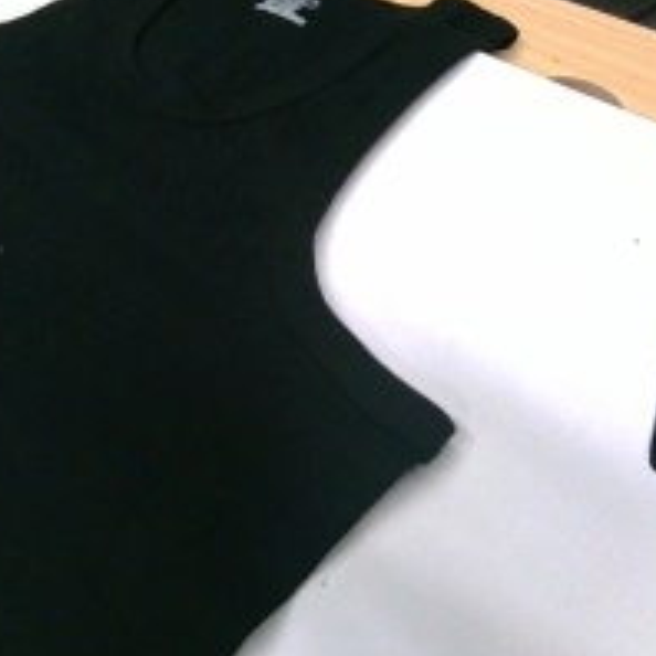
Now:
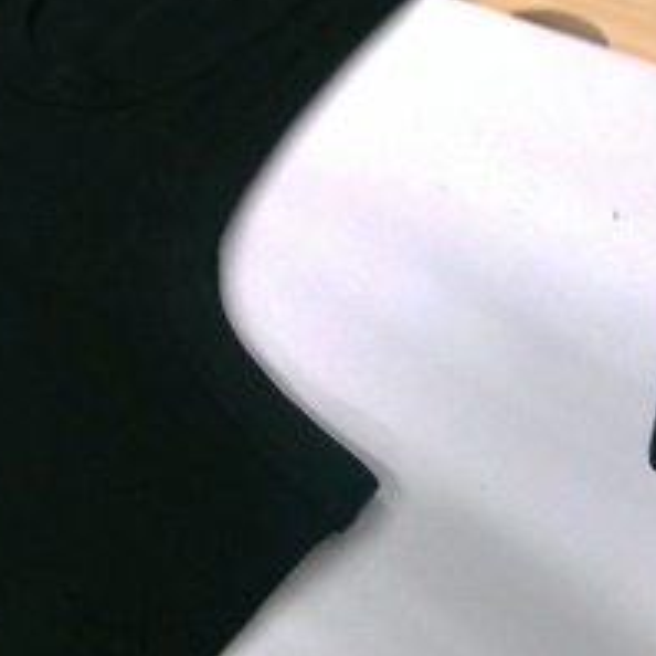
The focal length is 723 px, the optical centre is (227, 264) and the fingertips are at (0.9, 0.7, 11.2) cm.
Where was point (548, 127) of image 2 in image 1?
[581, 168]
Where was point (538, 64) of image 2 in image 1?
[572, 118]
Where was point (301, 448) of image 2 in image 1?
[389, 396]
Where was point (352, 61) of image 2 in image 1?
[419, 103]
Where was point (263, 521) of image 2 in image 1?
[360, 452]
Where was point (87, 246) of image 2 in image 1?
[200, 234]
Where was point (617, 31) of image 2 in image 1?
[631, 99]
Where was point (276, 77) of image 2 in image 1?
[355, 111]
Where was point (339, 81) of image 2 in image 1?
[408, 117]
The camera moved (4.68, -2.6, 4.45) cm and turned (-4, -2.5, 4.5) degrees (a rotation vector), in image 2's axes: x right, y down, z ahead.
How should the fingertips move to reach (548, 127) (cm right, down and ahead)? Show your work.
Same point in image 1: (581, 168)
Lens distortion: small
Corrected for the turn = (581, 168) rotated by (4, 2.5, -4.5) degrees = (615, 83)
Disparity in x = 615 - 548 = 67 px
Pixels from centre = 615 - 227 = 388 px
Depth = (focal length * move right - pixels from centre * move ahead) / disparity = (723 * 4.68 - 388 * 4.45) / 67 = (3383.64 - 1726.6) / 67 = 1657.04 / 67 = 24.7 cm
Right of the camera = (x - centre x) * depth / focal length = (548 - 227) * 24.7 / 723 = 11.0 cm
Down from the camera = (y - centre y) * depth / focal length = (127 - 264) * 24.7 / 723 = -4.7 cm
Offset = (right, down, depth) - fingertips = (11.0, -4.7, 24.7) - (0.9, 0.7, 11.2) = (10.1, -5.4, 13.5) cm
Would closing now pinch that exact spot? no
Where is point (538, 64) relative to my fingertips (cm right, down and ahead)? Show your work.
Same point in image 1: (572, 118)
Lens distortion: small
Corrected for the turn = (572, 118) rotated by (4, 2.5, -4.5) degrees = (603, 32)
Disparity in x = 603 - 538 = 65 px
Pixels from centre = 603 - 227 = 376 px
Depth = (focal length * move right - pixels from centre * move ahead) / disparity = (723 * 4.68 - 376 * 4.45) / 65 = (3383.64 - 1673.2) / 65 = 1710.44 / 65 = 26.3 cm
Right of the camera = (x - centre x) * depth / focal length = (538 - 227) * 26.3 / 723 = 11.3 cm
Down from the camera = (y - centre y) * depth / focal length = (64 - 264) * 26.3 / 723 = -7.3 cm
Offset = (right, down, depth) - fingertips = (11.3, -7.3, 26.3) - (0.9, 0.7, 11.2) = (10.4, -8.0, 15.1) cm
Would closing now pinch that exact spot? no
